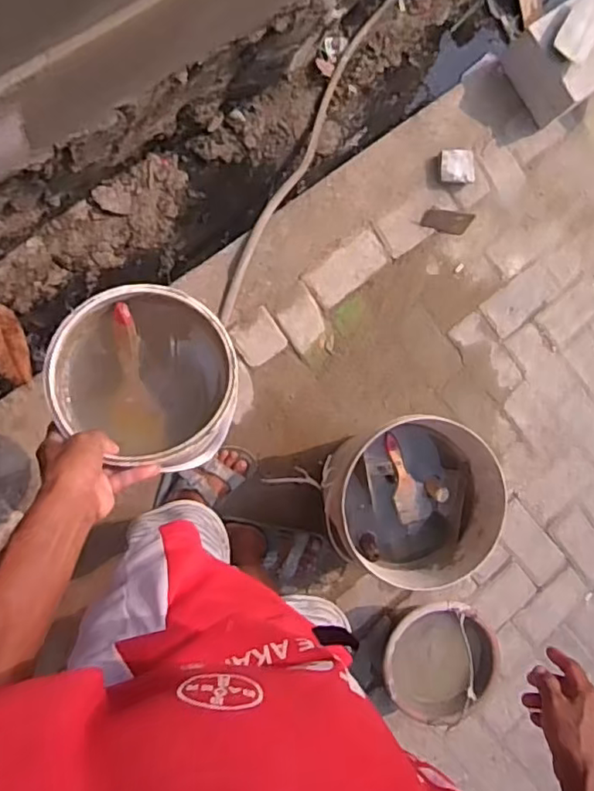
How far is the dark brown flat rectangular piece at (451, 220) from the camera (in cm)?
144.9
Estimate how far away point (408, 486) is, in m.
1.207
